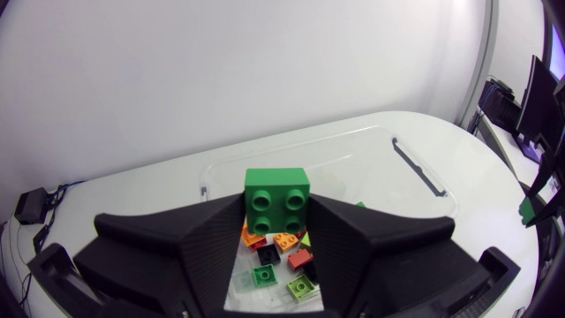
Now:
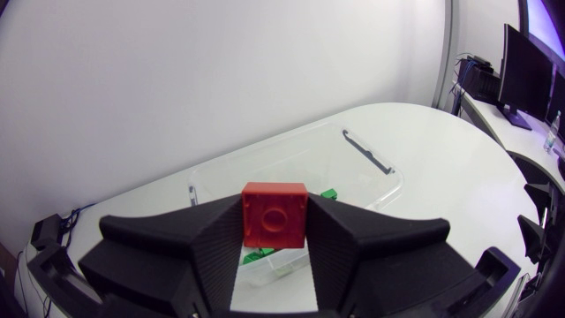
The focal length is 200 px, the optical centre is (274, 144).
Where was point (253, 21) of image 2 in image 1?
out of view
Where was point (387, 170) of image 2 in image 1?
[440, 192]
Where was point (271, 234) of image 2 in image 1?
moved
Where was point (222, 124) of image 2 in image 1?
[242, 109]
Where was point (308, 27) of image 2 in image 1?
[351, 19]
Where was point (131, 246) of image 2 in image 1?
on the gripper
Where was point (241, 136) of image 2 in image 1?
[260, 126]
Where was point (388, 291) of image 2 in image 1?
on the gripper
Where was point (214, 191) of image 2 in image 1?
[232, 192]
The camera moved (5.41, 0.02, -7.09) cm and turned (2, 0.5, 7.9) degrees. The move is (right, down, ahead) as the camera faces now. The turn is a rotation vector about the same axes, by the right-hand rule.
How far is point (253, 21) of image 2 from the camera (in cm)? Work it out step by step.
Match in image 1: out of view, so can't triangulate
Depth by eye ≈ 44.9 cm
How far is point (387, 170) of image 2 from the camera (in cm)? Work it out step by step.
Match in image 1: (440, 192)
Lens distortion: too large to triangulate
Depth by eye ≈ 26.2 cm
